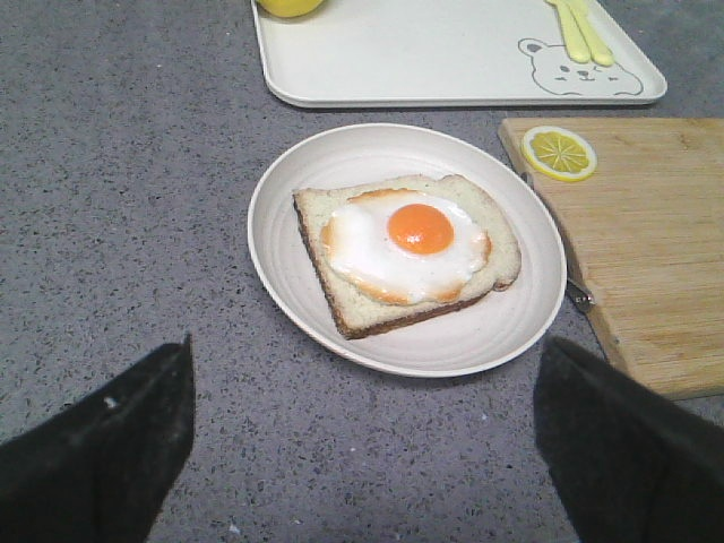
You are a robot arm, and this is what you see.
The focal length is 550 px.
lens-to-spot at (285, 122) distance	42.8 cm
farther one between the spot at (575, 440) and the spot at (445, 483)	The spot at (445, 483)
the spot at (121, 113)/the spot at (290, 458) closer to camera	The spot at (290, 458)
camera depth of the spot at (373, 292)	31.5 cm
